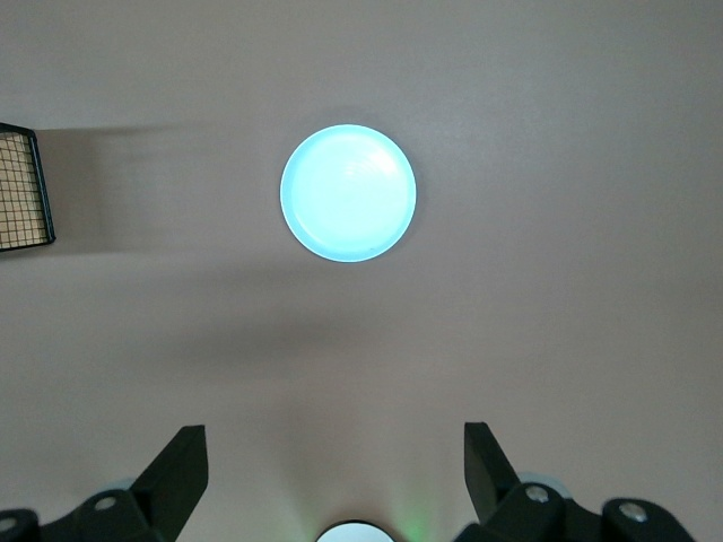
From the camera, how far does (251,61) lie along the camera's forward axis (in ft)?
1.911

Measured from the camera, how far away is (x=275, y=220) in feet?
2.043

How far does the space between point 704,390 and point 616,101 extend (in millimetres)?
457

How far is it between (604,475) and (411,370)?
0.361 meters

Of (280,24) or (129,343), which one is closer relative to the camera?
(280,24)

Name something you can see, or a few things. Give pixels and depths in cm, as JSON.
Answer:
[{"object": "pale-blue plate", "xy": [349, 194], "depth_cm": 61.0}]

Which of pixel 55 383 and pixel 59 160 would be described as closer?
pixel 59 160

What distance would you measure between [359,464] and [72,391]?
46.2 centimetres

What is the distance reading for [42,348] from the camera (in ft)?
2.165

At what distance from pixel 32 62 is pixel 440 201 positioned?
0.584 meters

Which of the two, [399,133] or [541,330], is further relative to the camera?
[541,330]

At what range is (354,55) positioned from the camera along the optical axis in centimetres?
58.1

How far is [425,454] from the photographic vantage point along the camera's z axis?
2.256 feet

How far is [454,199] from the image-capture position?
614mm

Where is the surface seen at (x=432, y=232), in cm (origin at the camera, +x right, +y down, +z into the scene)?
(9.6, -5.8, 62.3)

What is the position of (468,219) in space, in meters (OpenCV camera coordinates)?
(0.147, -0.075, 0.619)

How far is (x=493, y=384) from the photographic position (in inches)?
26.16

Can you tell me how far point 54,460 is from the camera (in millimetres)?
695
